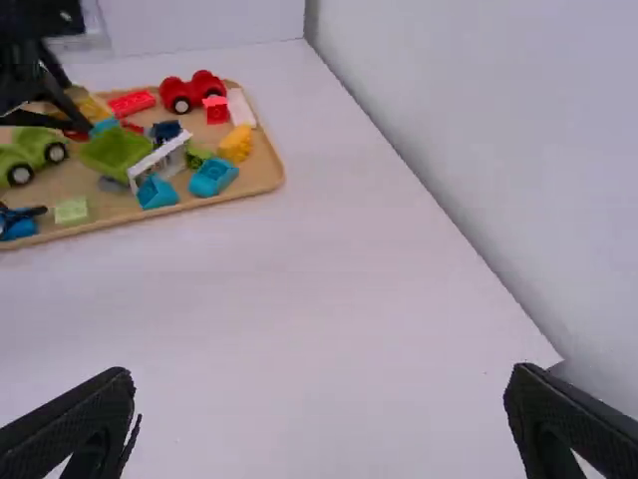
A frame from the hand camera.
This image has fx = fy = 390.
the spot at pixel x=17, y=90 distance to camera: 0.289 m
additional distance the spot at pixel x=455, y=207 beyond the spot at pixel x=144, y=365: 0.177 m
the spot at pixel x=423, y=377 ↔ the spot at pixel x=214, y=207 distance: 0.305 m
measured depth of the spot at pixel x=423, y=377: 0.371 m
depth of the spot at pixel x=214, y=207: 0.479 m
